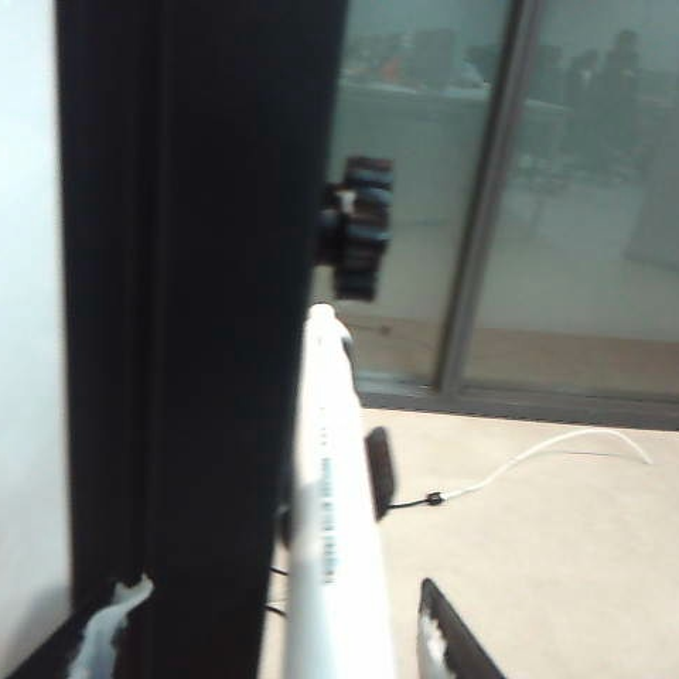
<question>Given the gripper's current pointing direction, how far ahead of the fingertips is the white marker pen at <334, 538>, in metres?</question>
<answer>0.005</answer>
